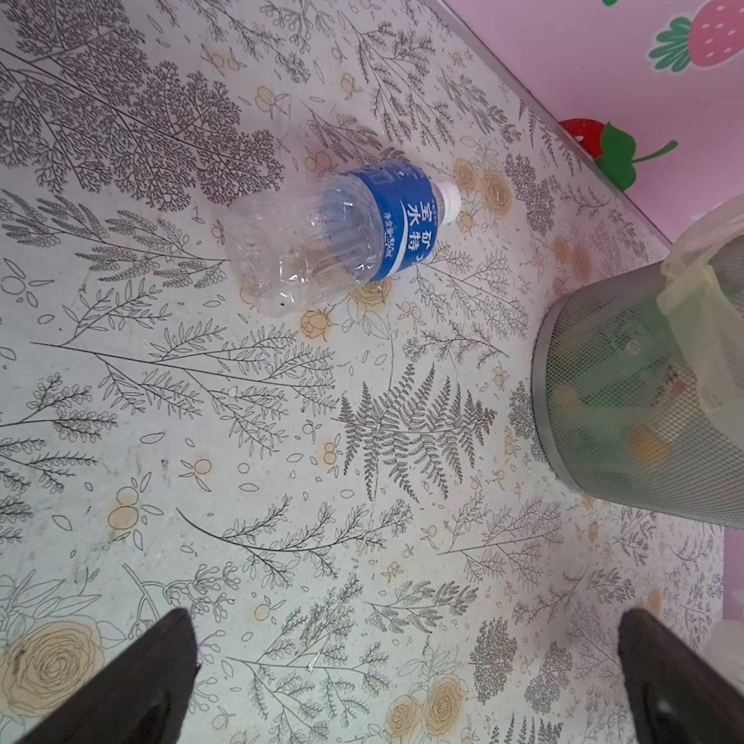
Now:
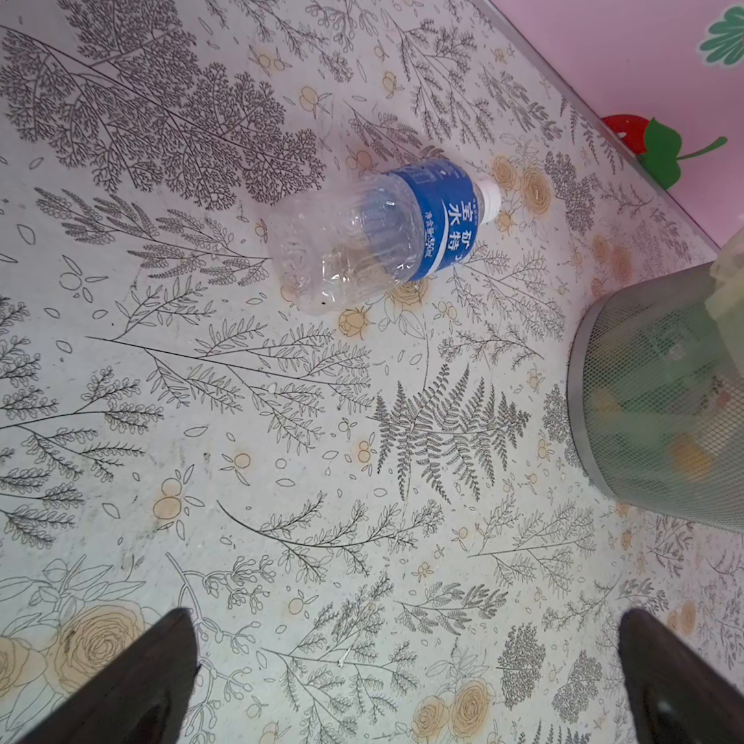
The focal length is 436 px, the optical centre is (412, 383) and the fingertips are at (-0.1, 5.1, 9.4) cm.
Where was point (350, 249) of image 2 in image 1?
[308, 249]
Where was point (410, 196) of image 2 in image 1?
[368, 196]
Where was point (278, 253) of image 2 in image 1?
[236, 255]
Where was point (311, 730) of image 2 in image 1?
[281, 738]
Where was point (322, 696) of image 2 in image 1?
[292, 702]
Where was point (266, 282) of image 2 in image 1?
[224, 284]
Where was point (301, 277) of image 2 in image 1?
[260, 279]
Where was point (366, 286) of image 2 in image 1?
[327, 287]
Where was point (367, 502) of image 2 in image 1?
[334, 504]
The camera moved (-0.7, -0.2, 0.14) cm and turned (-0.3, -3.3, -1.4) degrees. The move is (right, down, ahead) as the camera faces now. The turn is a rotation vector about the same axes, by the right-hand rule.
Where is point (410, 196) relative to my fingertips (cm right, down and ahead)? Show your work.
Same point in image 1: (368, 196)
Lens distortion: small
Without the rotation = (368, 196) rotated by (0.3, 3.3, 1.4) degrees = (398, 193)
Parallax in x = 398 − 410 = -12 px
Pixels from centre = 398 − 412 = -14 px
Depth = (focal length × move right − pixels from centre × move ahead) / parallax = (436 × (-0.7) − (-14) × 0.14) / (-12) = (-305.2 − (-1.96)) / (-12) = -303.24 / (-12) = 25.3 cm
Right of the camera ≈ -0.1 cm
Down from the camera ≈ -10.1 cm
From the fingertips = (right, down, depth) − fingertips = (-0.1, -10.1, 25.3) − (-0.1, 5.1, 9.4) = (0.0, -15.2, 15.9) cm
Between the fingers? no
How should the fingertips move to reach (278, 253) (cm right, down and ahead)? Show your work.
Same point in image 1: (236, 255)
Lens distortion: small
Without the rotation = (236, 255) rotated by (0.3, 3.3, 1.4) degrees = (267, 251)
Parallax in x = 267 − 278 = -11 px
Pixels from centre = 267 − 412 = -145 px
Depth = (focal length × move right − pixels from centre × move ahead) / parallax = (436 × (-0.7) − (-145) × 0.14) / (-11) = (-305.2 − (-20.3)) / (-11) = -284.9 / (-11) = 25.9 cm
Right of the camera ≈ -7.9 cm
Down from the camera ≈ -7.2 cm
From the fingertips = (right, down, depth) − fingertips = (-7.9, -7.2, 25.9) − (-0.1, 5.1, 9.4) = (-7.8, -12.3, 16.5) cm
Between the fingers? no
